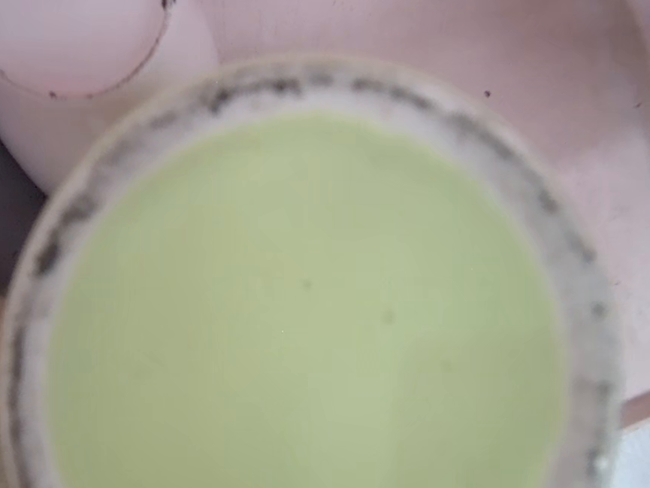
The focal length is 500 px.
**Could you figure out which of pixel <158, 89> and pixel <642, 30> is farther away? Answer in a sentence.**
Of pixel <158, 89> and pixel <642, 30>, the one with the larger depth is pixel <642, 30>.

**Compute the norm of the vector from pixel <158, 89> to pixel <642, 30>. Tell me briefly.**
The distance of pixel <158, 89> from pixel <642, 30> is about 24.9 cm.

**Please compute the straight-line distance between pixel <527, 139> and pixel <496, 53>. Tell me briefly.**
The estimated distance from pixel <496, 53> to pixel <527, 139> is 4.2 cm.

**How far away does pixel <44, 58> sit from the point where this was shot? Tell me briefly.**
Judging by eye, pixel <44, 58> is 12.3 cm from the camera.

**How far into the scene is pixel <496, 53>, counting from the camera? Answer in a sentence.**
The estimated depth of pixel <496, 53> from the camera is 26.9 cm.

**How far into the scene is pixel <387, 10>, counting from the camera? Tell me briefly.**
Judging by eye, pixel <387, 10> is 26.0 cm from the camera.

